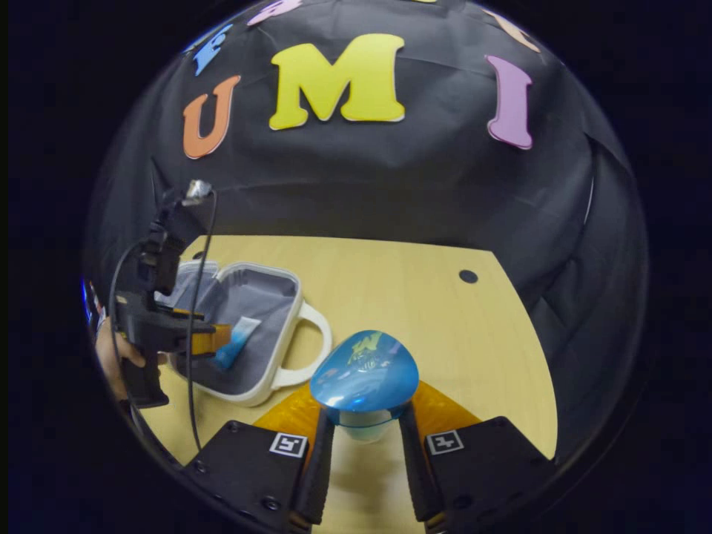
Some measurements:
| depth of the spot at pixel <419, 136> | 52.9 centimetres |
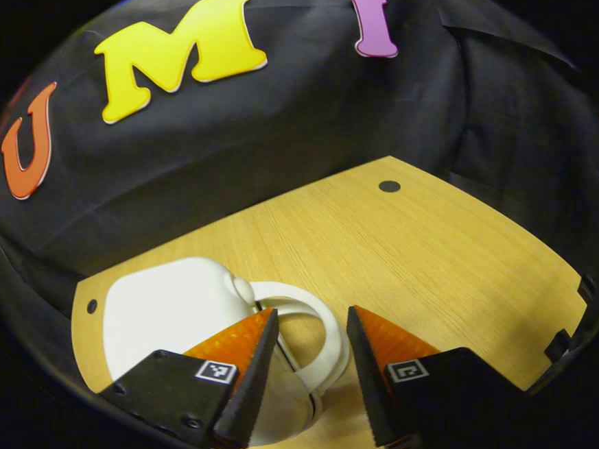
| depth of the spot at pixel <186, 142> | 34.8 centimetres |
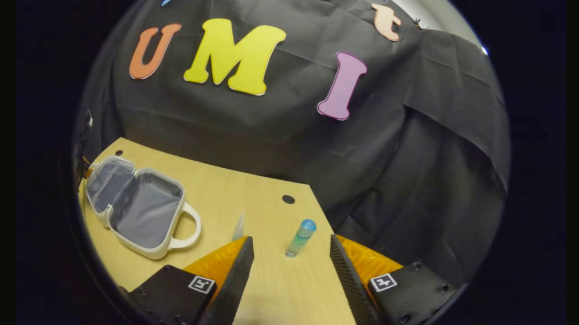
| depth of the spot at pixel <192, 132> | 69.6 centimetres |
